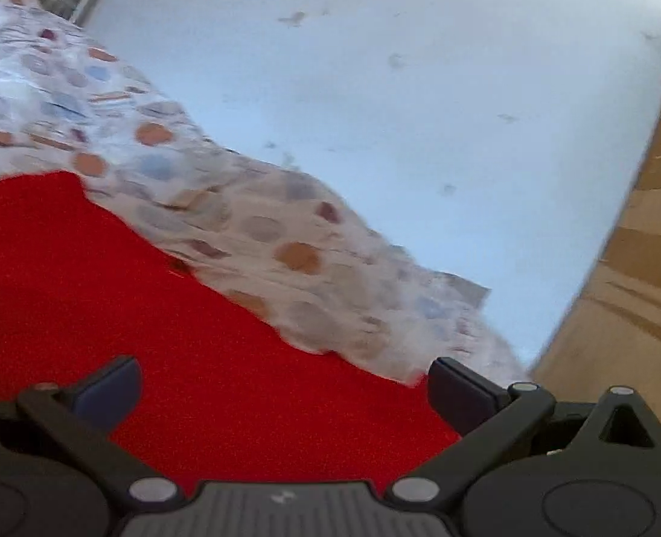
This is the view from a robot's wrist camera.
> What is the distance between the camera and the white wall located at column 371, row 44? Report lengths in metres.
1.39 m
